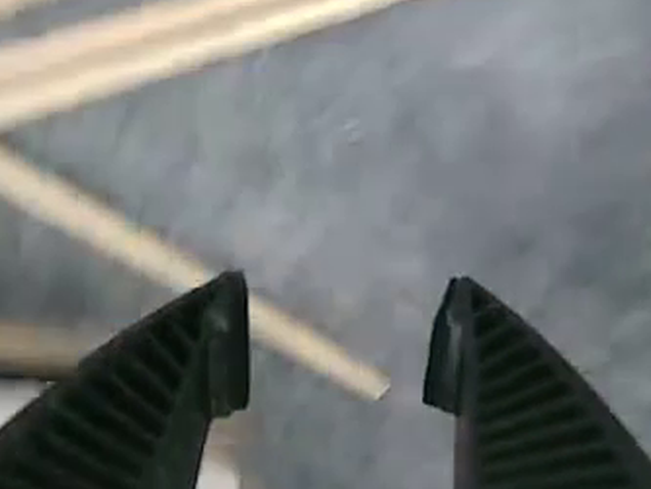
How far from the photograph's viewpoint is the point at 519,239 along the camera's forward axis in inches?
9.22

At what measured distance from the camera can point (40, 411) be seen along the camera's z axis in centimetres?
10.1

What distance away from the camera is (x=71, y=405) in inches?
4.02

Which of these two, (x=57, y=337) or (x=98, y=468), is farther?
(x=57, y=337)

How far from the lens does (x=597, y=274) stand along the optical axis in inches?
9.43

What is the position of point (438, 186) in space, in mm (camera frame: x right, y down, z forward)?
(29, -15, 228)

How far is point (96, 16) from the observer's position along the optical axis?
0.207m

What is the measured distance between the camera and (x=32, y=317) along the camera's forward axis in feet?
0.782

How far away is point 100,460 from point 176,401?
0.012 meters

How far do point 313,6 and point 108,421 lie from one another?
0.133 metres

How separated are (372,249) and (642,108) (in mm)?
78

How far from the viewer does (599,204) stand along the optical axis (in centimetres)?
23.2

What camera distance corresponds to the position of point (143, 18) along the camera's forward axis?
207 mm

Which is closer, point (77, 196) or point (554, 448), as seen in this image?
point (554, 448)

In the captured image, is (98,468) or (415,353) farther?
(415,353)

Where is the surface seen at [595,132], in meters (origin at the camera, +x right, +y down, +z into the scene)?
(0.069, -0.029, 0.224)

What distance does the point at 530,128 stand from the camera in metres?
0.223

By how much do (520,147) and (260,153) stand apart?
0.218ft

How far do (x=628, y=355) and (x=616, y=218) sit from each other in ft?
0.135

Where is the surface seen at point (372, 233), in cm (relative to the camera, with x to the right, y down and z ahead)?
(1.2, -0.3, 23.2)

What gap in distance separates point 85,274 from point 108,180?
0.028 m
